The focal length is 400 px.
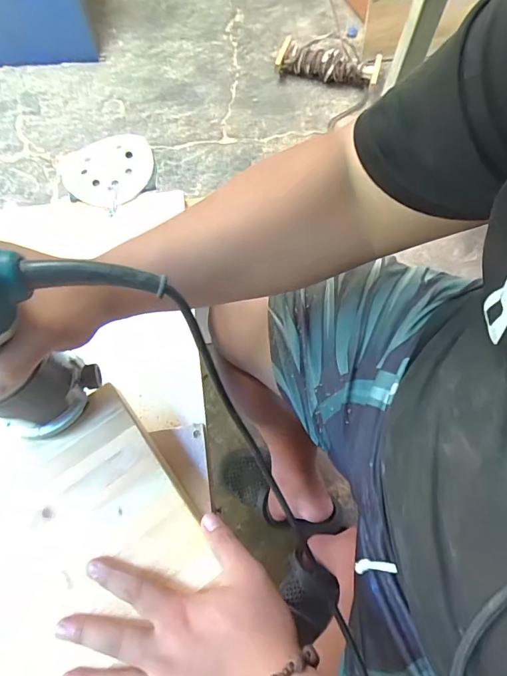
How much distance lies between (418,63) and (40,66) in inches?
48.36

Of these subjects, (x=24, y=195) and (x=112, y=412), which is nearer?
(x=112, y=412)

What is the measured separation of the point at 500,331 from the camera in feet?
0.641

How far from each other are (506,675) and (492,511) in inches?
2.81

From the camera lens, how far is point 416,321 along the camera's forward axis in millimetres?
386

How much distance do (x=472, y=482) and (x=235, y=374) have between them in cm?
42.2

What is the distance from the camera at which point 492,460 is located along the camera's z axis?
0.202 metres

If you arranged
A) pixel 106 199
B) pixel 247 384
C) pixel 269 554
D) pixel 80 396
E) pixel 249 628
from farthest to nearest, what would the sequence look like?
pixel 269 554 > pixel 247 384 > pixel 106 199 > pixel 80 396 > pixel 249 628

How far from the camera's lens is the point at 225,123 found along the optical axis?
4.180 ft

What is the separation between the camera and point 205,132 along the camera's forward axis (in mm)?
1287

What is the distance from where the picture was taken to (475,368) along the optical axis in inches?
9.19

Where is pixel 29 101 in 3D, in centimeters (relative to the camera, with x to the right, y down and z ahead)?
(-74.5, -78.8, 134.2)

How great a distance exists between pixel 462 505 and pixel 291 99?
4.773 ft

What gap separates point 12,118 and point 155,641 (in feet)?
5.085

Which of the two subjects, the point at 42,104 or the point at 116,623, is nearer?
the point at 116,623

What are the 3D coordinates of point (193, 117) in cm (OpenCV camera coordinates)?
(-19.3, -71.6, 130.8)

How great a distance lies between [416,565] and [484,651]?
2.10 inches

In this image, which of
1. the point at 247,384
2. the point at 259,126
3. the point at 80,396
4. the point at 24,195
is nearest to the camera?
the point at 80,396

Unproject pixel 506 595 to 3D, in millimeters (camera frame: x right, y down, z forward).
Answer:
(117, 119, 186)

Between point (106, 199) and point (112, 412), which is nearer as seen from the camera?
point (112, 412)

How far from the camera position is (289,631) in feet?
0.957

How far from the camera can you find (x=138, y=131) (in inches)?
51.25

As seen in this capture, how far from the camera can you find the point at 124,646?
303 millimetres
